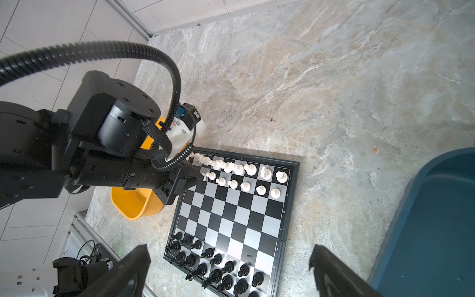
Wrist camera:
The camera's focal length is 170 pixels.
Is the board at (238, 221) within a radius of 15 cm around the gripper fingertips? nope
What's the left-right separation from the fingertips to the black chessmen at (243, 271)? 3 cm right
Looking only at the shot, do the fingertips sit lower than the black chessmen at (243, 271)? nope
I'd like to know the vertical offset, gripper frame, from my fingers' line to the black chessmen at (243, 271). 20 cm down
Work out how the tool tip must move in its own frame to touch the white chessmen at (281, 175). 9 cm right / 6 cm down / 17 cm forward
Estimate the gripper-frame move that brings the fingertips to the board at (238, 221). 2 cm right / 15 cm down / 17 cm forward
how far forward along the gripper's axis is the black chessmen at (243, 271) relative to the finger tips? 11 cm
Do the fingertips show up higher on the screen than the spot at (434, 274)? yep
